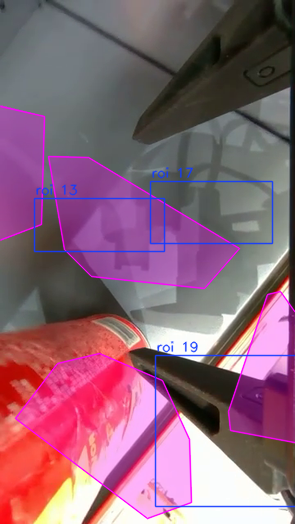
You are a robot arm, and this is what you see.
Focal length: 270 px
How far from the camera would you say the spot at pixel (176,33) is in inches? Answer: 8.9 in
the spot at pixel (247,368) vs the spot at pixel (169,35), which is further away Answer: the spot at pixel (169,35)
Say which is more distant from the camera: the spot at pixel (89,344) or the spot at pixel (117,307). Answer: the spot at pixel (117,307)
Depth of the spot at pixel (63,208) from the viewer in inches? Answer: 8.9 in
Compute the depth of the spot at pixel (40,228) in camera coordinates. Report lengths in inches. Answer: 9.0 in
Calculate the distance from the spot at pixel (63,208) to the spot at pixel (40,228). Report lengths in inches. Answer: 1.0 in
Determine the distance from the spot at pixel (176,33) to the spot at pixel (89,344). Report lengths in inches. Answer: 10.1 in
